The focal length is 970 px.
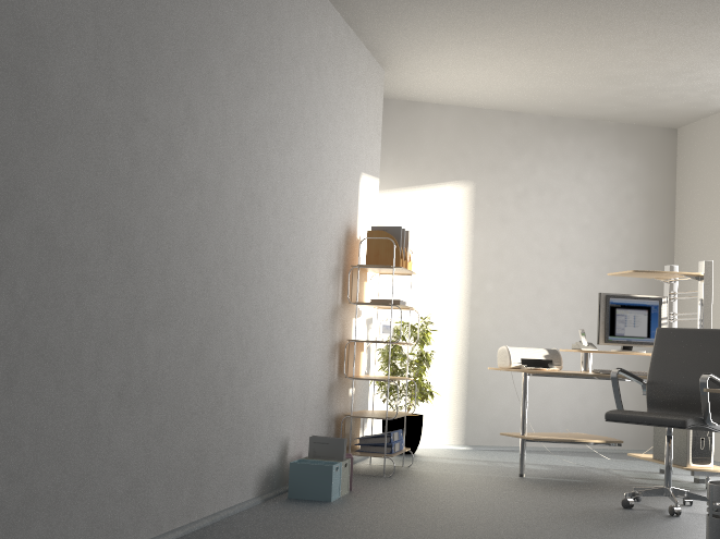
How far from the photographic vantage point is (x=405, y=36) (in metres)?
6.69

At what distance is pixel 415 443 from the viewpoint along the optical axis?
7630 mm

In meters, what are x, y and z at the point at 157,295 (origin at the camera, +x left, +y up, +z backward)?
(0.82, -0.11, -3.89)

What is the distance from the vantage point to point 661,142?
8.91 m

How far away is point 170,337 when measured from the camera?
4019mm

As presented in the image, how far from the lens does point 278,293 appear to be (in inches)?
209

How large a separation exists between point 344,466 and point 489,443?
3.20 m

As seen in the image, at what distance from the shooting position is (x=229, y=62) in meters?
4.54

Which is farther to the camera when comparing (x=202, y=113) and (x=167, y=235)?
(x=202, y=113)

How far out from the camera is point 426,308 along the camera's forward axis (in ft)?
27.3

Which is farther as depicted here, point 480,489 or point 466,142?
point 466,142

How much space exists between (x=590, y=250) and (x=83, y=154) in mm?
6168

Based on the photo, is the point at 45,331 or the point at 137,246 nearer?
the point at 45,331

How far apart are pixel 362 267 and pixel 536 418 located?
9.41 ft

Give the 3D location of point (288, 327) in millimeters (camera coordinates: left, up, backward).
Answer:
(407, -327, -5475)

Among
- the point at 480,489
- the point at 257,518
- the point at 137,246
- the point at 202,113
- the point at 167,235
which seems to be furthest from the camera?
the point at 480,489

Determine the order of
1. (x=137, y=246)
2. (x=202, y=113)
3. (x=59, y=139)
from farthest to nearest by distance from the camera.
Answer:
1. (x=202, y=113)
2. (x=137, y=246)
3. (x=59, y=139)

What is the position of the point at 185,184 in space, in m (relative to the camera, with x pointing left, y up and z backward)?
(0.74, 0.36, -4.12)

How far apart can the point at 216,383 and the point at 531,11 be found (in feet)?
10.5

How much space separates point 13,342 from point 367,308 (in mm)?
4417

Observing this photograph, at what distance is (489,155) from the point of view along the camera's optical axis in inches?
336

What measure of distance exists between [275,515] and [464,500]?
127 centimetres

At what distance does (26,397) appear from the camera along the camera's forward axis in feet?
9.98
